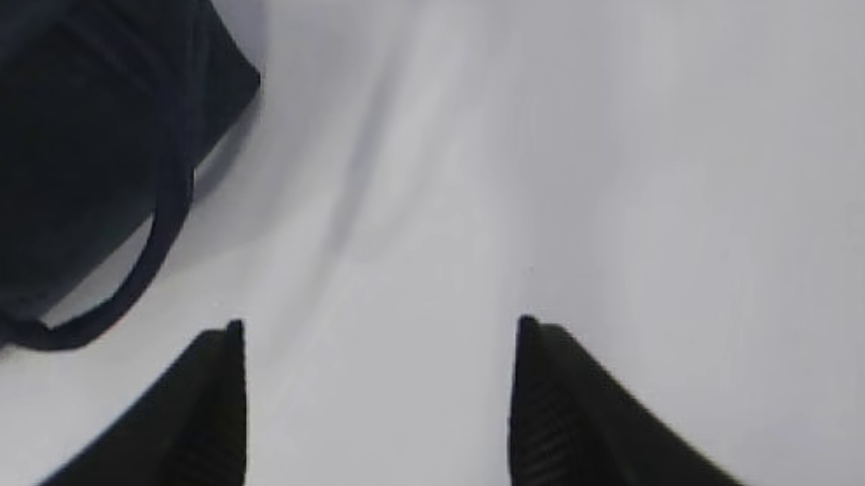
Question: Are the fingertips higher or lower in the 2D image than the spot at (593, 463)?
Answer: Higher.

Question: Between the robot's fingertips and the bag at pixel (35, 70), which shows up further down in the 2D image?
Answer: The robot's fingertips.

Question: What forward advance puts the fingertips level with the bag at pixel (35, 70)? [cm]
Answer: Roughly 23.1 centimeters.

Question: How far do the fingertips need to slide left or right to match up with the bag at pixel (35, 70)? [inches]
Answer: Left 5.0 inches.

